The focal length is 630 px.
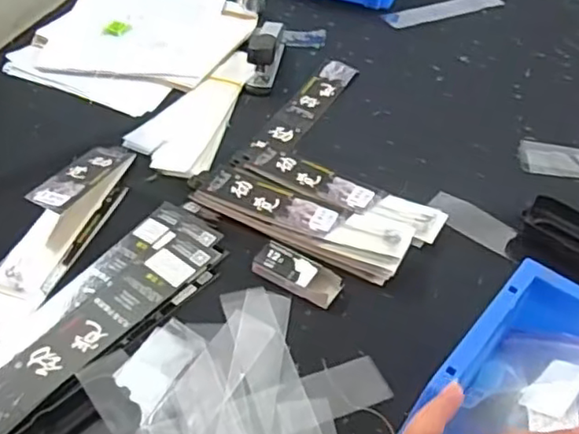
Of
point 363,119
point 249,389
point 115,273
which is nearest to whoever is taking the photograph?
point 249,389

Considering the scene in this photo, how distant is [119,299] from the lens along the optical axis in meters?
0.517

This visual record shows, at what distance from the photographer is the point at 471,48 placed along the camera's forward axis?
85.4 centimetres

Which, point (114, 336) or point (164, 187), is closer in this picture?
point (114, 336)

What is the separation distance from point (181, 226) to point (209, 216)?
33 mm

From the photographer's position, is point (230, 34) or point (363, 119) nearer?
point (363, 119)

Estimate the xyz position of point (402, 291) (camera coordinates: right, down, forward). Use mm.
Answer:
(99, 65, 561)

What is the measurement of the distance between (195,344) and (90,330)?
85 mm

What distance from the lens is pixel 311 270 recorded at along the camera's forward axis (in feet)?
1.811

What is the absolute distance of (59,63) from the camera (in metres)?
0.750

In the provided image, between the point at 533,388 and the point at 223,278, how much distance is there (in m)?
0.258

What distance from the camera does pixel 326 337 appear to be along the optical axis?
20.52 inches

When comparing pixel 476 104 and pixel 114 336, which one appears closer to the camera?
pixel 114 336

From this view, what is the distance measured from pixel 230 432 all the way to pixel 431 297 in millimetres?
213

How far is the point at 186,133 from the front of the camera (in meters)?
0.685

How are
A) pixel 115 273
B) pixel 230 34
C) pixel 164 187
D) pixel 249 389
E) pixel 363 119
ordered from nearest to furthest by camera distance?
pixel 249 389, pixel 115 273, pixel 164 187, pixel 363 119, pixel 230 34

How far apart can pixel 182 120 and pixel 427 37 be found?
0.378 m

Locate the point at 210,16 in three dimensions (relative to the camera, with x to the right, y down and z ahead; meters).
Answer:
(-0.108, -0.273, 0.843)

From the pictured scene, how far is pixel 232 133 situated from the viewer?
0.696 meters

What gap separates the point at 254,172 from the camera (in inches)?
25.08

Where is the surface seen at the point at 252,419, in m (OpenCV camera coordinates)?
(-0.028, 0.151, 0.468)

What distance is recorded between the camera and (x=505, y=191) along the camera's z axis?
2.201 ft

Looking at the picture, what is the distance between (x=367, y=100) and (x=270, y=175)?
0.191m
